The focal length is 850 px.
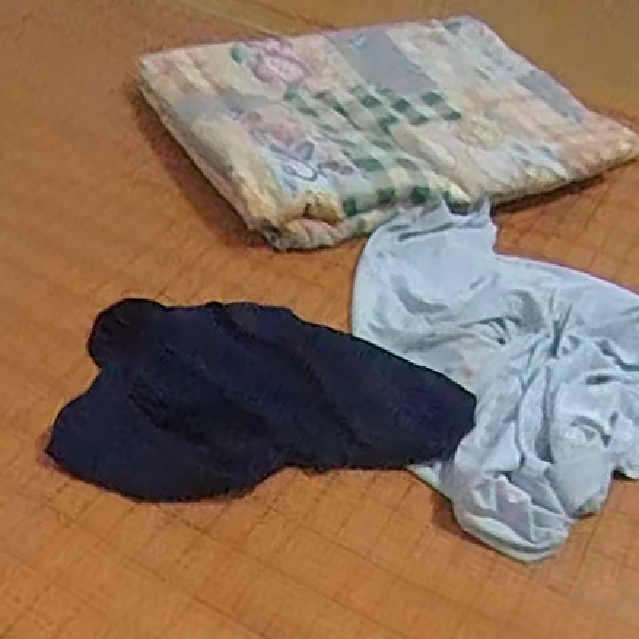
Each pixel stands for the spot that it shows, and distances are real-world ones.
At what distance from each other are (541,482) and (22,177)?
758mm

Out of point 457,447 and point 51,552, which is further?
point 457,447

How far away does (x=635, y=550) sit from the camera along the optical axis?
2.370ft

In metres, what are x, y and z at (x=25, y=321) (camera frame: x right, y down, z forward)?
(-0.311, 0.003, 0.897)

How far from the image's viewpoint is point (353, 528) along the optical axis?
730 mm

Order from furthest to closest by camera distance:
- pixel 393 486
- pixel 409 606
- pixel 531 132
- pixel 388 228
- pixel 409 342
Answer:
1. pixel 531 132
2. pixel 388 228
3. pixel 409 342
4. pixel 393 486
5. pixel 409 606

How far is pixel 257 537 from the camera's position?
71.0 centimetres

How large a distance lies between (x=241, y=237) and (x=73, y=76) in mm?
449

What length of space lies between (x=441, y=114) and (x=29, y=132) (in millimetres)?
579

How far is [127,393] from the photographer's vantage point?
764mm

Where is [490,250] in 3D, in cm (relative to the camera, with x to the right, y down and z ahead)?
(20.1, -8.0, 101.0)

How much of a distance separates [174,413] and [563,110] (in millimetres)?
714

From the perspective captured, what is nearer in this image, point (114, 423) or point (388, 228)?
point (114, 423)

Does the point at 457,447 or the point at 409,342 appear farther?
the point at 409,342

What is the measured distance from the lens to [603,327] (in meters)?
0.915

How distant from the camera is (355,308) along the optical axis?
36.17 inches

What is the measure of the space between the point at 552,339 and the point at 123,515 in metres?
0.478

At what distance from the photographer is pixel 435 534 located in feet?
2.386

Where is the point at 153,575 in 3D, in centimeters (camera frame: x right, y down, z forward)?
(-13.2, 20.4, 66.8)

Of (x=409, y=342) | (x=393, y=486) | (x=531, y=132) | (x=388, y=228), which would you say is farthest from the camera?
(x=531, y=132)

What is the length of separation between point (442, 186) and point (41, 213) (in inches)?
19.14

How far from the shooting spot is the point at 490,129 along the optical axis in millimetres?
1131

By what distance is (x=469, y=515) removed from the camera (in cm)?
72.1
